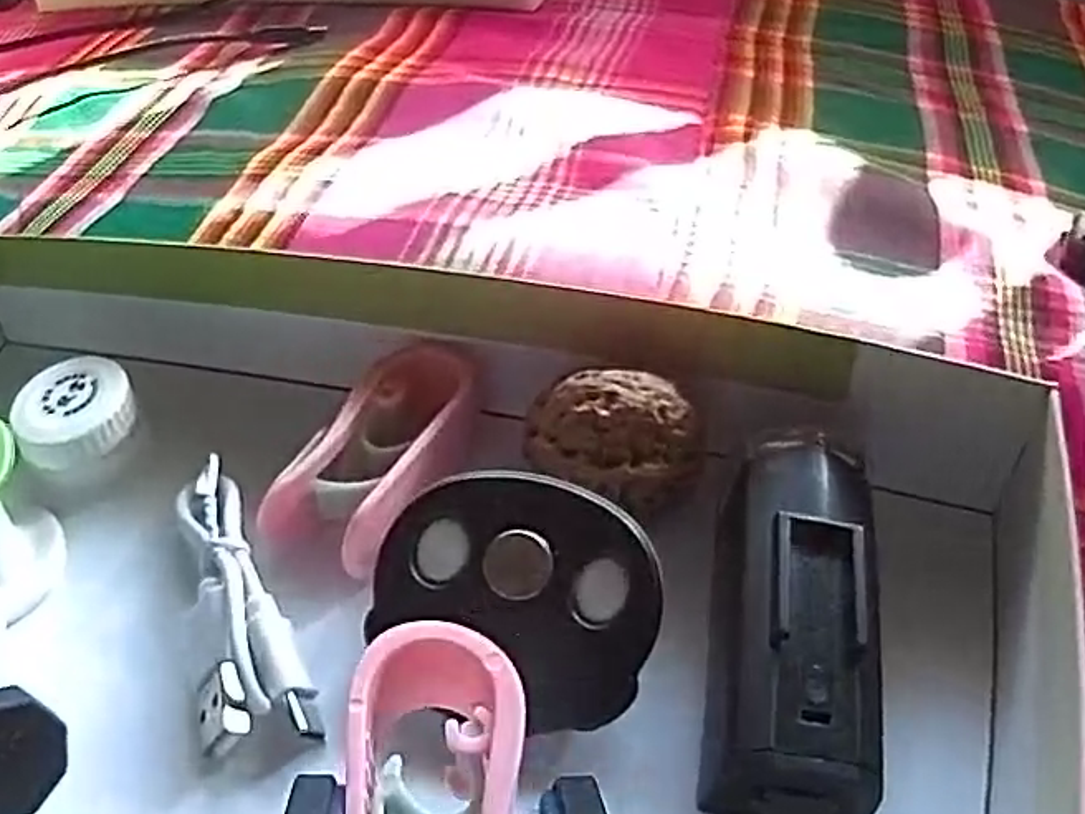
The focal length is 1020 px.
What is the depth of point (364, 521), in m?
0.17
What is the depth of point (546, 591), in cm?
15.8
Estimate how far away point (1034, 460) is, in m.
0.16
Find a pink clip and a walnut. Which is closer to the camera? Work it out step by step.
Pink clip: pixel (399, 432), depth ≈ 19.4 cm
Walnut: pixel (619, 432), depth ≈ 16.8 cm
Compare the depths: 16.8 < 19.4
Answer: walnut
